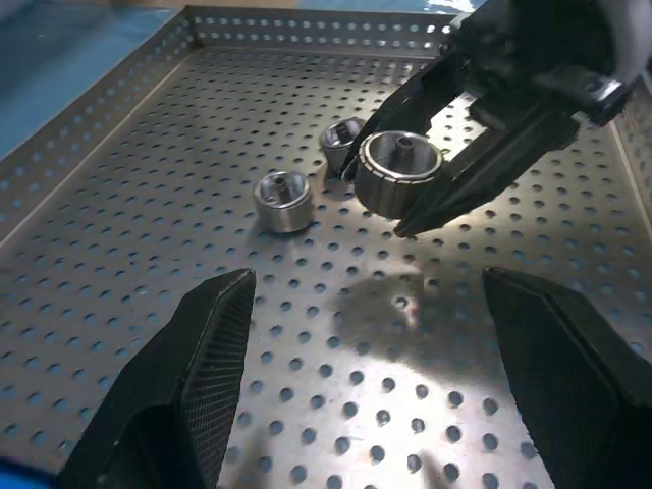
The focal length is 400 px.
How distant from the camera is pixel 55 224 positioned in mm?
272

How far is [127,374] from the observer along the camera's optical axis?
64 millimetres

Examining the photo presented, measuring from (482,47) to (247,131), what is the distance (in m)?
0.21

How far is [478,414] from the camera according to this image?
0.17 metres

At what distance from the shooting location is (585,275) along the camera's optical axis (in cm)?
21.5

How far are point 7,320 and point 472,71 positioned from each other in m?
0.28

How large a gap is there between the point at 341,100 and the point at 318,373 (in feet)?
0.81

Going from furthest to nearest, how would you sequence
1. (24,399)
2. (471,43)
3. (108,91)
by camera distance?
(108,91)
(24,399)
(471,43)

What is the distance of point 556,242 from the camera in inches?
9.10

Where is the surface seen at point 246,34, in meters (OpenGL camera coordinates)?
(-0.085, 0.226, -0.419)

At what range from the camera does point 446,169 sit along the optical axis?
16.0cm

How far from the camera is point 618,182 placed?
25.9 centimetres

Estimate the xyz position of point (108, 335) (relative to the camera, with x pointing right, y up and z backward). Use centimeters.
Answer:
(-11.6, -4.8, -21.1)

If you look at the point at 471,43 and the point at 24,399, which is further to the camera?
the point at 24,399

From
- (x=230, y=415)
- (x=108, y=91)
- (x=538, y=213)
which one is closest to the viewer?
(x=230, y=415)

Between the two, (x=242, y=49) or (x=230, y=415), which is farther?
(x=242, y=49)

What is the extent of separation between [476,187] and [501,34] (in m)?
0.06

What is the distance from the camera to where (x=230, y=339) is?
8.3 centimetres

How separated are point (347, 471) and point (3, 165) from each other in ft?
0.92

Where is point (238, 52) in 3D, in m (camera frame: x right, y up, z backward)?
(-0.093, 0.208, -0.422)

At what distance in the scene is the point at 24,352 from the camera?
20.9 cm

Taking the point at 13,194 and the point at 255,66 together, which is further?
the point at 255,66

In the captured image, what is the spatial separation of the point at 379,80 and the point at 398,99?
193mm
